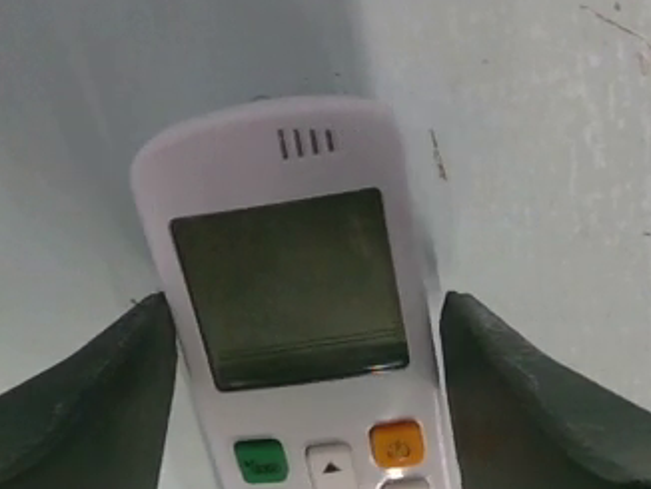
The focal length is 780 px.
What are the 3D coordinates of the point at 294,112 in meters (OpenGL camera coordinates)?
(-0.005, 0.021, -0.125)

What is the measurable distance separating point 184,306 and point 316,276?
0.03 m

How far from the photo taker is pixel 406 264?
13.5 centimetres

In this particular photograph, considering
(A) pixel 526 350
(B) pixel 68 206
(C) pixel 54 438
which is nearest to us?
(C) pixel 54 438

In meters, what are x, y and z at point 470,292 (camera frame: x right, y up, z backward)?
(0.029, -0.010, -0.160)

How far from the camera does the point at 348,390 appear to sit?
0.15 meters

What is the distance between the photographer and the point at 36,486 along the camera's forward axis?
85 millimetres

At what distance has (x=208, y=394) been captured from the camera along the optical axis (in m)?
0.15

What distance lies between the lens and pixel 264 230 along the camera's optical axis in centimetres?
13.3

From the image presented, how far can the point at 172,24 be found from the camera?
135 mm

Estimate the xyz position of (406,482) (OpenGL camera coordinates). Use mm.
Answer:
(16, -46, -155)

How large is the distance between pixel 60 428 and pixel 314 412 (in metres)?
0.07

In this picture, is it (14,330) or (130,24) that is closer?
(130,24)

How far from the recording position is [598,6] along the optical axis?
0.13 metres

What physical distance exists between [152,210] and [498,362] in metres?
0.06

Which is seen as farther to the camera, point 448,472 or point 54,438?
point 448,472

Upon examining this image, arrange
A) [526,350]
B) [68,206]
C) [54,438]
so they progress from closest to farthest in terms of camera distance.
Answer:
[54,438] < [526,350] < [68,206]

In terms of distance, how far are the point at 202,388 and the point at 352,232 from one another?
0.04 metres

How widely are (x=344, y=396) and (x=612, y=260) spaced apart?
60 mm

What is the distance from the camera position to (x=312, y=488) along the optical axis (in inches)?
6.17

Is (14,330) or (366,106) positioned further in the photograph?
(14,330)

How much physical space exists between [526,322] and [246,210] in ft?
0.22

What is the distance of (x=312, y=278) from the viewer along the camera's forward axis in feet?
0.45
